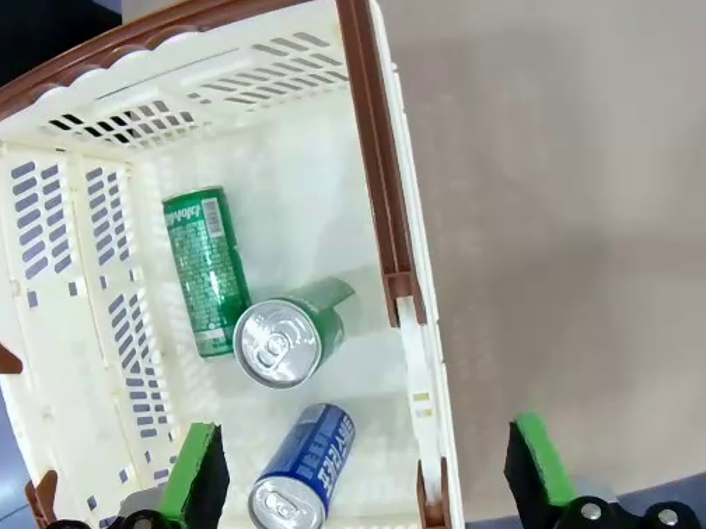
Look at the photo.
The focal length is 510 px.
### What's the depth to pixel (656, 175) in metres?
0.357 m

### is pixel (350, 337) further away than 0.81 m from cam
nope

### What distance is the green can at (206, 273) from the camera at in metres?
0.375 m

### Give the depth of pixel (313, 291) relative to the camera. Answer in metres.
0.333 m

